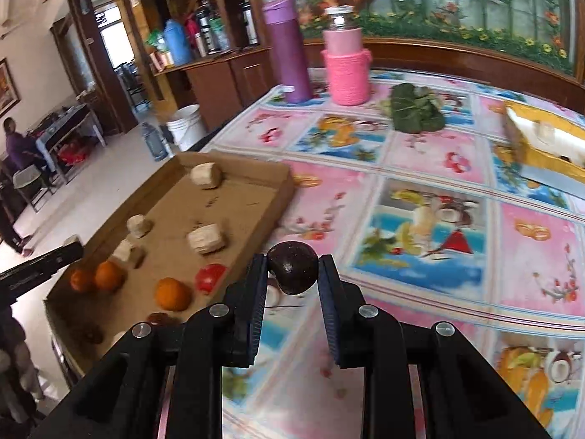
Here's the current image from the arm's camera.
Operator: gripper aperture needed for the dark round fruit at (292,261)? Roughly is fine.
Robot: About 2cm
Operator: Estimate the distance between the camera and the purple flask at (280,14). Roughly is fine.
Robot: About 39cm
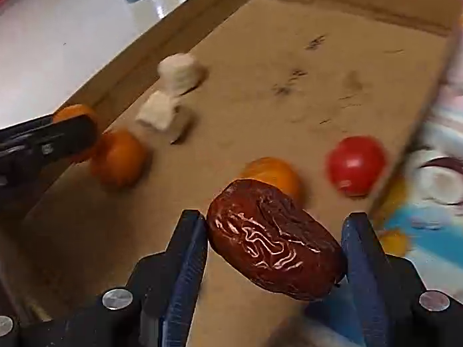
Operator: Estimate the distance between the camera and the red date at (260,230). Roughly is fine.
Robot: About 11cm
